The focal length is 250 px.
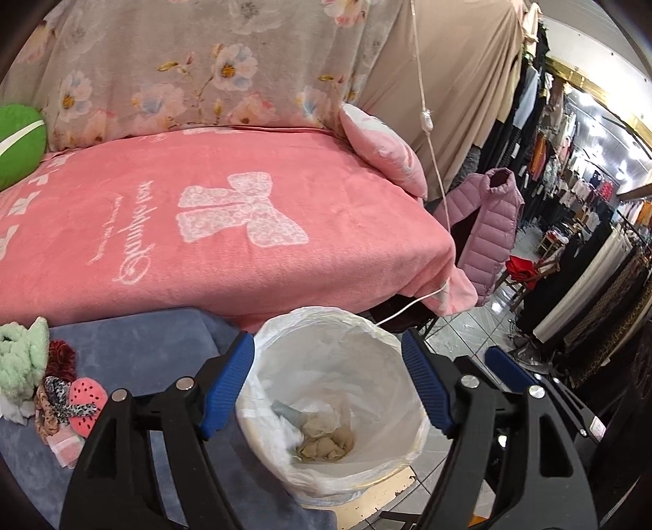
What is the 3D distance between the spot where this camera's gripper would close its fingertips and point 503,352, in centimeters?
13.4

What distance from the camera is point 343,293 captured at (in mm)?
511

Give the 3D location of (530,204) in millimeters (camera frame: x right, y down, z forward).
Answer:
(3353, -993, 3025)

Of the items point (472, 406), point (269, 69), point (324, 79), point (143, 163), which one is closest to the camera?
point (472, 406)

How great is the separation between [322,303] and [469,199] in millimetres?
869

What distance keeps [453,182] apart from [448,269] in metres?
0.743

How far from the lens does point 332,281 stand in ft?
1.508

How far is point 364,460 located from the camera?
0.280 metres

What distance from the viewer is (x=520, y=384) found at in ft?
0.391

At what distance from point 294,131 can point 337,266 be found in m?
0.703

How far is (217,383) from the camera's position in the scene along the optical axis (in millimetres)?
79

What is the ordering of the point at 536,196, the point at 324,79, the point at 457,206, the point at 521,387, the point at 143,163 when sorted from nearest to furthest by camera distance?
the point at 521,387 < the point at 143,163 < the point at 324,79 < the point at 457,206 < the point at 536,196

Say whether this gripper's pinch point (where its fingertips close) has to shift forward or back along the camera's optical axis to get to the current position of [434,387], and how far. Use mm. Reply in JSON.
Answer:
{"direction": "back", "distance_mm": 52}

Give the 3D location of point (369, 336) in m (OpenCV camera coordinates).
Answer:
(0.066, 0.109, 0.365)

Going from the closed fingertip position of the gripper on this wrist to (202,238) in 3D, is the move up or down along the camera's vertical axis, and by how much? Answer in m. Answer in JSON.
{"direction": "up", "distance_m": 0.075}

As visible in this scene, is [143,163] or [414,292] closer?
[143,163]

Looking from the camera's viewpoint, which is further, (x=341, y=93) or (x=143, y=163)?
(x=341, y=93)

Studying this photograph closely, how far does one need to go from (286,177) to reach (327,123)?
1.720 feet

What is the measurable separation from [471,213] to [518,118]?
3.579 feet

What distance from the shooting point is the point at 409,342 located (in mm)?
108

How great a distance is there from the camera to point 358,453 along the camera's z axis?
1.079ft

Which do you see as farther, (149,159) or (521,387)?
(149,159)

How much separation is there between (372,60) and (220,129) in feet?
2.104

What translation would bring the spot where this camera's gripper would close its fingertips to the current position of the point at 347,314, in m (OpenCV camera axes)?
(0.031, 0.038, 0.235)

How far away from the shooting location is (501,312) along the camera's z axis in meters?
1.862

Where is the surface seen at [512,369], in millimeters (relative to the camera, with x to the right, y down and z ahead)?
(131, 74, 129)

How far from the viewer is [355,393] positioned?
16.68 inches
